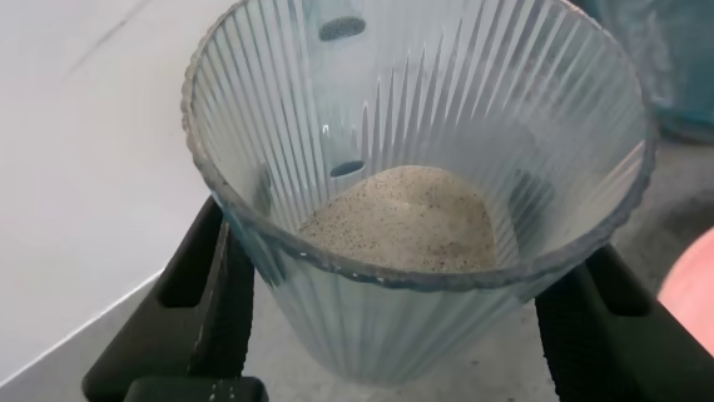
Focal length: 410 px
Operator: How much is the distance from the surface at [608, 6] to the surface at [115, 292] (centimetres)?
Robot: ~58.2 centimeters
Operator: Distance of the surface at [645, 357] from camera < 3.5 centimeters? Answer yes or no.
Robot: no
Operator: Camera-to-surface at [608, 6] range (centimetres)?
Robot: I'd say 25.2 centimeters.
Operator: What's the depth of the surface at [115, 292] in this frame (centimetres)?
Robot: Its depth is about 50.9 centimeters.
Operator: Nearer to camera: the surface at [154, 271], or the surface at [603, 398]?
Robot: The surface at [603, 398].
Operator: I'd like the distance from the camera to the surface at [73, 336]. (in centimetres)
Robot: Estimated at 55.6 centimeters.
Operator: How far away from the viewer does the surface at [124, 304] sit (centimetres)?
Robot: 52.3 centimeters from the camera.
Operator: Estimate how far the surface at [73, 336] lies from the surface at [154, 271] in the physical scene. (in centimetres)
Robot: Best guess: 18.6 centimeters.
